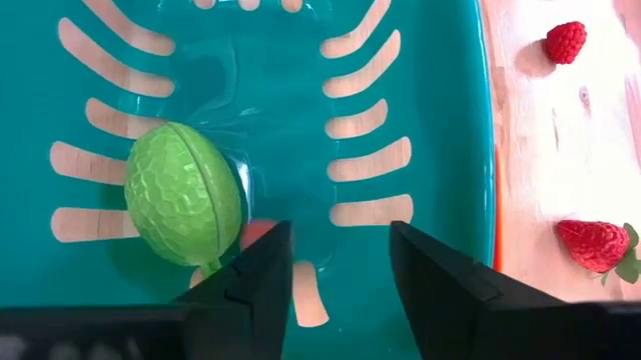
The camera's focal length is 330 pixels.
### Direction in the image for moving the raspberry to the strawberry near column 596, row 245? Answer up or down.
down

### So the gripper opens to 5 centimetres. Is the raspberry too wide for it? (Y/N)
N

